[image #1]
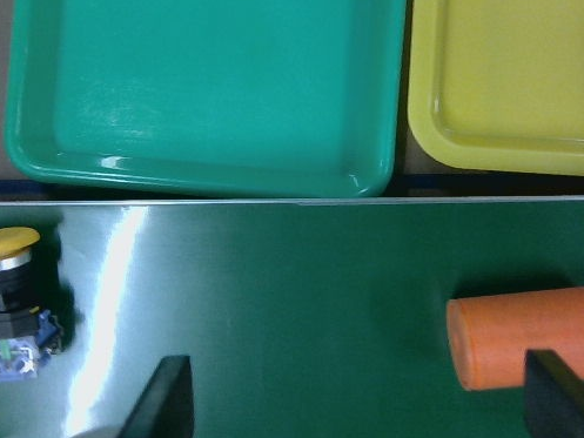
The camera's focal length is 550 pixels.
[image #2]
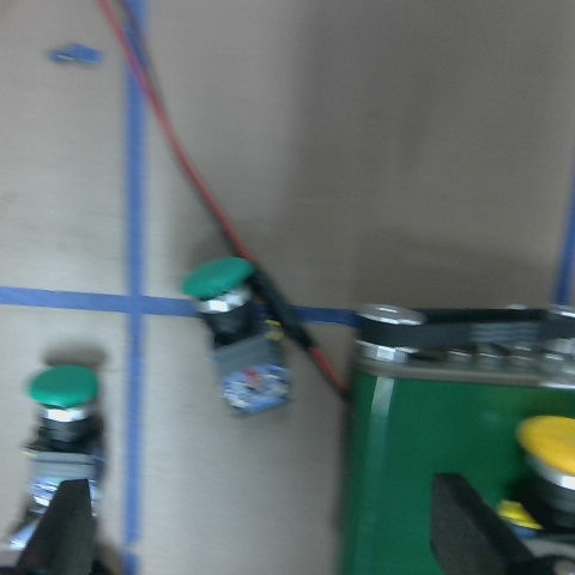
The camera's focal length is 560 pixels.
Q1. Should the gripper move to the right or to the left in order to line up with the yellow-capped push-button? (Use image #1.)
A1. Left.

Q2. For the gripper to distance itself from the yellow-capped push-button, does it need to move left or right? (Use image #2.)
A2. Left.

